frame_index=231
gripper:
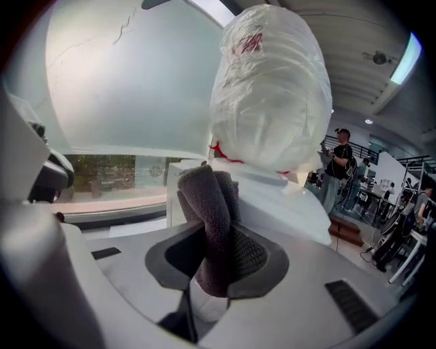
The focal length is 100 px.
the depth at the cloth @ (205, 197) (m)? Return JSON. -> {"answer_m": 0.091}
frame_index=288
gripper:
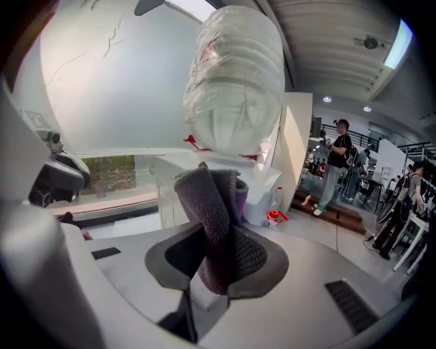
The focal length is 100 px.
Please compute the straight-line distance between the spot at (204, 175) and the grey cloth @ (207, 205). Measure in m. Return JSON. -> {"answer_m": 0.027}
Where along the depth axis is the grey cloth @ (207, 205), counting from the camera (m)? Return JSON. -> {"answer_m": 0.089}
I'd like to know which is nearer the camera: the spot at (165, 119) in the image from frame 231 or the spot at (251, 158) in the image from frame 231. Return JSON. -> {"answer": "spot at (251, 158) in the image from frame 231"}
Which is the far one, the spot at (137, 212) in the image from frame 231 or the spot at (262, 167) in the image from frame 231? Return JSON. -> {"answer": "spot at (137, 212) in the image from frame 231"}
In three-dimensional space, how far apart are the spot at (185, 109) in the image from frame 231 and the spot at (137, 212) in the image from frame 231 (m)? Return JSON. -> {"answer_m": 0.706}
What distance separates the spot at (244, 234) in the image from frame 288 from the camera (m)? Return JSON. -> {"answer_m": 0.078}
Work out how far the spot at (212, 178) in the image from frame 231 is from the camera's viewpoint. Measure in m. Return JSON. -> {"answer_m": 0.095}
